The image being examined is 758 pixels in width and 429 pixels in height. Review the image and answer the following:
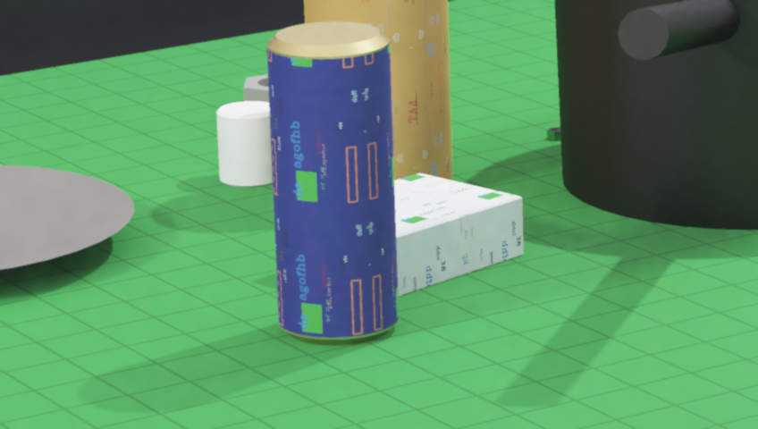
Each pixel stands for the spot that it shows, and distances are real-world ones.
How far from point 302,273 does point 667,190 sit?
0.791 ft

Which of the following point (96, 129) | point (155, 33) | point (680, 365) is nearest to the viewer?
point (680, 365)

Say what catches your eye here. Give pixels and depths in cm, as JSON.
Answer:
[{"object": "cylinder", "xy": [244, 144], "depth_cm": 171.9}]

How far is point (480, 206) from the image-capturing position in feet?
5.164

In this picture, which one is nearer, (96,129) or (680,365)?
(680,365)

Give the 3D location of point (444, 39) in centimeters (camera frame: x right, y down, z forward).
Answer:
(3.3, -8.6, 168.1)

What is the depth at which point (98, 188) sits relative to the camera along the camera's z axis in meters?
1.676

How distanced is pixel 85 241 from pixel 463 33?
0.504 meters

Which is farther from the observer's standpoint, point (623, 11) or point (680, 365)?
point (623, 11)

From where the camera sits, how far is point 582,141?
5.479 feet

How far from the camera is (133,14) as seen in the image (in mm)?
2142

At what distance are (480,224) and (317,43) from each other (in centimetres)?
16.6

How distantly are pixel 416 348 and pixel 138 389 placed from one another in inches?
4.93

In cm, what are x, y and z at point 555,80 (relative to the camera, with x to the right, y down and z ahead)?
(10.0, -7.6, 192.1)

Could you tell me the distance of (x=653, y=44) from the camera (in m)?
1.435

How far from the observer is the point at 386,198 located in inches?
57.80

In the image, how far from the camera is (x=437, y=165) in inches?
66.49

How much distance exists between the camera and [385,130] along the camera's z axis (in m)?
1.461
